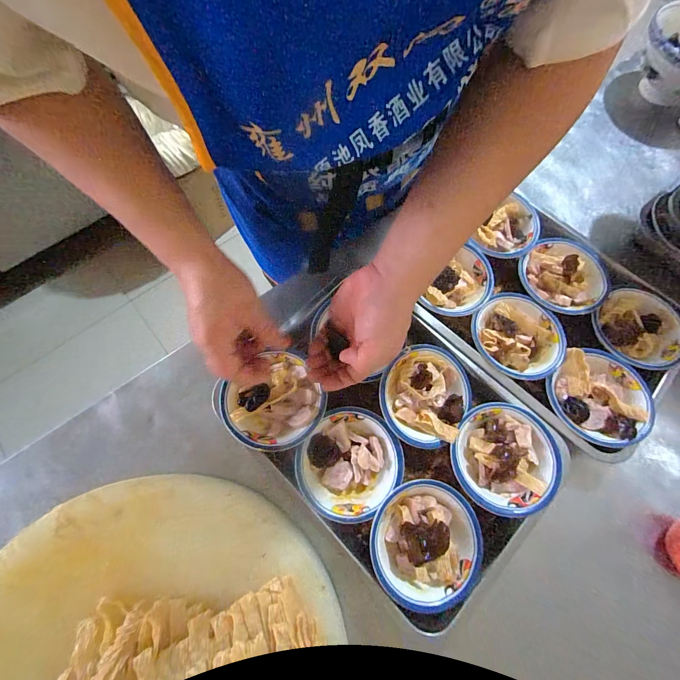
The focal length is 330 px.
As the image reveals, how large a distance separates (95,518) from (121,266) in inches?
52.82

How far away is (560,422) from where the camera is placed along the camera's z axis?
0.42m

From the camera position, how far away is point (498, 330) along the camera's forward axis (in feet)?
1.52

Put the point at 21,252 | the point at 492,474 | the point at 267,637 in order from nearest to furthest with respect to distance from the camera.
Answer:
the point at 267,637 → the point at 492,474 → the point at 21,252

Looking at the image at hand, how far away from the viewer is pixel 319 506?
0.38m

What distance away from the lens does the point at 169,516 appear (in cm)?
36.3

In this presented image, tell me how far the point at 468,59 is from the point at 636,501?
545 mm

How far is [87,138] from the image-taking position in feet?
0.95

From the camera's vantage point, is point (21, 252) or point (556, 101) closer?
point (556, 101)

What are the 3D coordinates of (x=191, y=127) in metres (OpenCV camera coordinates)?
(-0.100, -0.144, 0.222)

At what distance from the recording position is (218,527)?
36.0 cm

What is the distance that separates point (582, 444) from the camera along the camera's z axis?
412 millimetres

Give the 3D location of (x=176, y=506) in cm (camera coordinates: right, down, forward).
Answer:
(-18.4, 18.6, 36.7)

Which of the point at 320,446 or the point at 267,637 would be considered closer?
the point at 267,637

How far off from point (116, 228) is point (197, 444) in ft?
4.47

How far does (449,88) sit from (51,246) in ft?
5.00

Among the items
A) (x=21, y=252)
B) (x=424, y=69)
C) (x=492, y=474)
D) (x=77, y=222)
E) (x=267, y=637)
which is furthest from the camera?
(x=77, y=222)

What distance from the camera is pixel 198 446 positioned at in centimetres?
44.2

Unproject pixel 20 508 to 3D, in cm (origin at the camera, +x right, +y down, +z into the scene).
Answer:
(-39.3, 20.7, 40.2)

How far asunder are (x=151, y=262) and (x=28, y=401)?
689 millimetres

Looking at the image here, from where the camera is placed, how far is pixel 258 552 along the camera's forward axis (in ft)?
1.14

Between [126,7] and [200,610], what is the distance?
1.485ft
